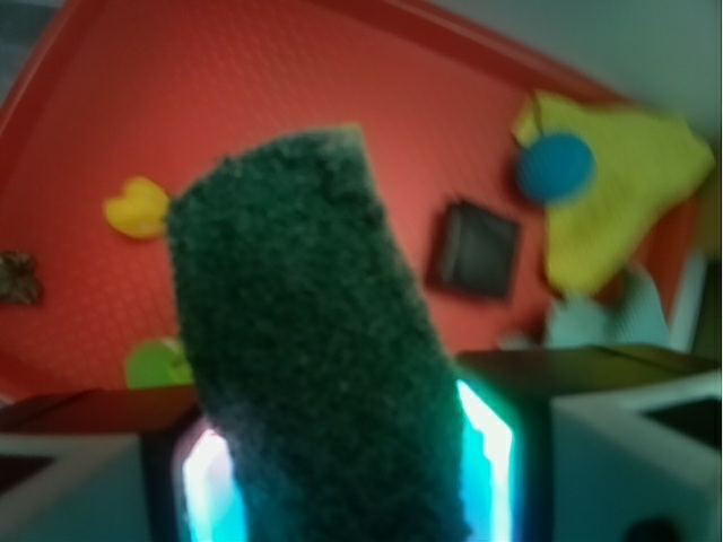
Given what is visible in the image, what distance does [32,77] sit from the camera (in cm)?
19.7

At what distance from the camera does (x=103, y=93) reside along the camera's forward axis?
8.35 inches

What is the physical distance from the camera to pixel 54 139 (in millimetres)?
207

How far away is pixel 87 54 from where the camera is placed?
8.39 inches

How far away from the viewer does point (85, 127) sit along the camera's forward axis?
20.9cm

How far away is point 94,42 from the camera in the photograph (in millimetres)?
214
